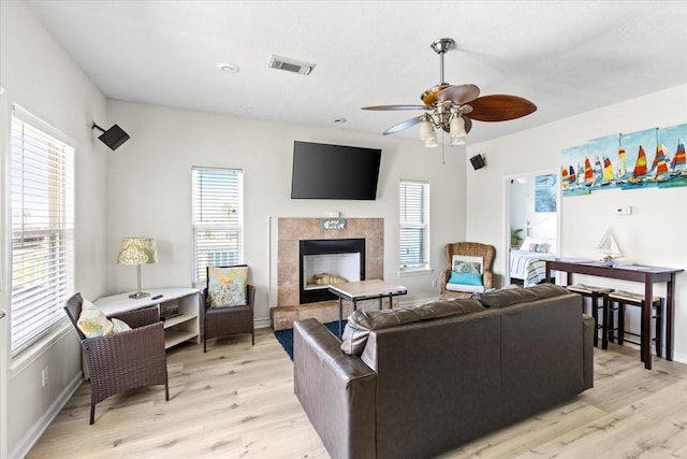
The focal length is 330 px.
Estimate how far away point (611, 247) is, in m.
3.654
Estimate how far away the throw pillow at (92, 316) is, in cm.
237.5
